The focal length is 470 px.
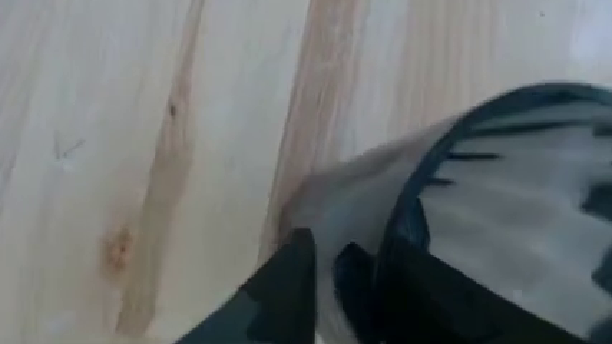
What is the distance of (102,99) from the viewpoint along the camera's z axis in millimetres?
169

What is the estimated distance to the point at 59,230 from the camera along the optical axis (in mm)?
165

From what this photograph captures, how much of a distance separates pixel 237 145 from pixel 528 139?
10.7 centimetres

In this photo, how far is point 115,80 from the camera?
0.17 m

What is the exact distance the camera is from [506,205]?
4.98 inches

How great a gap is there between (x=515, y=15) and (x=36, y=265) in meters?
0.24

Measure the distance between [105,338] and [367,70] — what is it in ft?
0.49

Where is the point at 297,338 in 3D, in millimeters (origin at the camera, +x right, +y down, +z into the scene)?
(-1, 24, 67)

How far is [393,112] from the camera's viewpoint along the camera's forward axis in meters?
0.21

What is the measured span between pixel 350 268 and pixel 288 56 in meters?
0.12

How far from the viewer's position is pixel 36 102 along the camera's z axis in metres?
0.16

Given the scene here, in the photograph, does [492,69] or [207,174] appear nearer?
[207,174]

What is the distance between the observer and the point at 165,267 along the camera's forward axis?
0.578 feet

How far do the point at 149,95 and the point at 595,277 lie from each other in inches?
6.06

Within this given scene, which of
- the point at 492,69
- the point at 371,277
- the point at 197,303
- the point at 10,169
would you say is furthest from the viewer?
the point at 492,69

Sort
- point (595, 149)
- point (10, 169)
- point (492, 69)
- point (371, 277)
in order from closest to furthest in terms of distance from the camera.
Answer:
point (371, 277) < point (595, 149) < point (10, 169) < point (492, 69)

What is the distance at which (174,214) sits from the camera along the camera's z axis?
17.7 cm

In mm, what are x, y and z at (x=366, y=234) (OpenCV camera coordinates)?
(12, 12, 94)

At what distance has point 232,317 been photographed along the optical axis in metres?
0.07

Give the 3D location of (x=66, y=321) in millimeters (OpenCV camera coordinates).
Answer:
(-86, 54, 165)

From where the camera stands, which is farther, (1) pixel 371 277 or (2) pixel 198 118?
(2) pixel 198 118

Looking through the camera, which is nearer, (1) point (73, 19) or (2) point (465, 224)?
(2) point (465, 224)

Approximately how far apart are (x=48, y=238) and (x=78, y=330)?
0.115 feet
